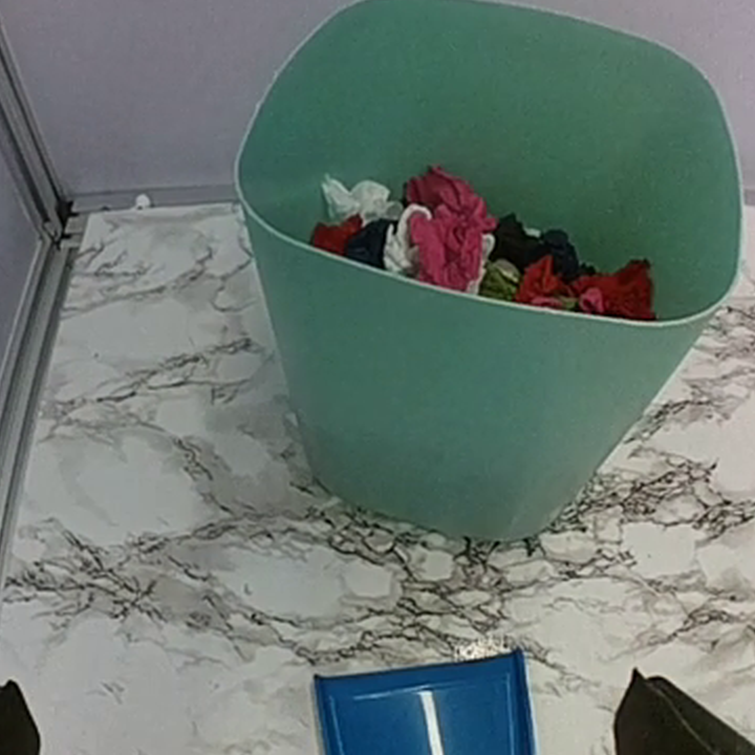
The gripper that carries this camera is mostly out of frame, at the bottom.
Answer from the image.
In the left-right direction, how far is the green bin at (475,405) from the fingers? A rough figure will do.
Right: 62 mm
Should the TCP slide left or right to align with the paper scraps at (458,244)?
Right
Ignoring left-right and up-down, how far ahead of the fingers along the gripper's pointing direction is the green bin at (475,405)? A rough figure will do.
190 mm
Estimate how much forward motion is left before the fingertips draw level with the paper scraps at (458,244). A rough figure will do.
280 mm
